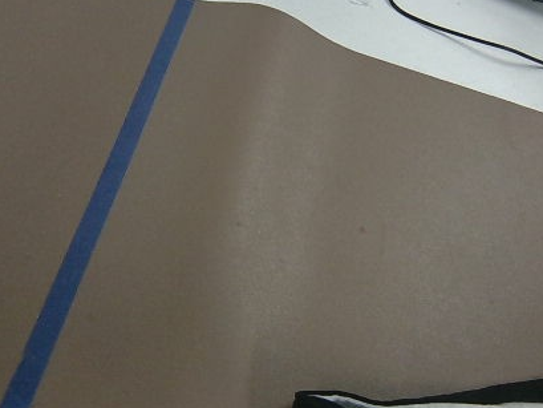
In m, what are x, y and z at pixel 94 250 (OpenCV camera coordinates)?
(-0.075, 0.020, 0.268)

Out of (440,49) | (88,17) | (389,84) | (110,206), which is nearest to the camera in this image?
(110,206)

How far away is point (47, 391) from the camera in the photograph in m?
0.237

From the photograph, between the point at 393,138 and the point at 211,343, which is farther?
the point at 393,138

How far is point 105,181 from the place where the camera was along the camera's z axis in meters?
0.285

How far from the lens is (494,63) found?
546mm

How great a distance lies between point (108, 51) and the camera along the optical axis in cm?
32.1

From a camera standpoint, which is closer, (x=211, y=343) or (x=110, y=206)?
(x=211, y=343)

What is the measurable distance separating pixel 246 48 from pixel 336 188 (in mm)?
98

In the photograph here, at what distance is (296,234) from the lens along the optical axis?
29.2cm

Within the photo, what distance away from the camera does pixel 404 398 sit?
0.871 feet

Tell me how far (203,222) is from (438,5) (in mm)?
390

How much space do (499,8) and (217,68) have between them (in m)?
0.374

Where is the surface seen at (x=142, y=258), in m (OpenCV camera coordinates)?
(-0.056, 0.023, 0.270)

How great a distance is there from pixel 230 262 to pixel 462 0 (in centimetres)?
42.3

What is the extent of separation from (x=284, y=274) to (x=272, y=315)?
0.067 feet

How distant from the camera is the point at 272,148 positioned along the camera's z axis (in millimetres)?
314

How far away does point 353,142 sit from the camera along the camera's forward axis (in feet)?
1.074

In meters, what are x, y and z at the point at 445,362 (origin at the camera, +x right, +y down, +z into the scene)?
(0.078, 0.071, 0.277)

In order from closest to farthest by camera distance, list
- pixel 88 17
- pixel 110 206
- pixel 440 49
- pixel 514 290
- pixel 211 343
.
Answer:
pixel 211 343 < pixel 110 206 < pixel 514 290 < pixel 88 17 < pixel 440 49

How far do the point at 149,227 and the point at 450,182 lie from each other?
6.31 inches

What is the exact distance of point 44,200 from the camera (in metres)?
0.274

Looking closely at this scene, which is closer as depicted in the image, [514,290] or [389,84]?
[514,290]
